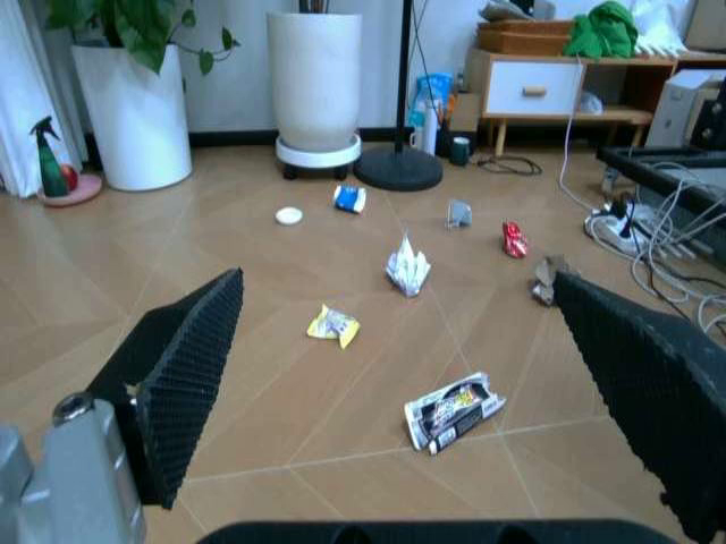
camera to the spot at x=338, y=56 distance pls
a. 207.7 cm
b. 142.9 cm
b
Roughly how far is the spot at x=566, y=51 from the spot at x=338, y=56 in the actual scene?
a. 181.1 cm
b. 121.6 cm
b
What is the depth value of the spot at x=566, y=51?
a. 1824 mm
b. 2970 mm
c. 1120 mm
a
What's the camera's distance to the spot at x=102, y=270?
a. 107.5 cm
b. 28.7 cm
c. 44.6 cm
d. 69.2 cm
a
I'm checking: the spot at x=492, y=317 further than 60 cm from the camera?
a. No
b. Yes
b
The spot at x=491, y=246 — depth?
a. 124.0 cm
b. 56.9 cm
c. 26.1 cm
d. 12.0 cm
a
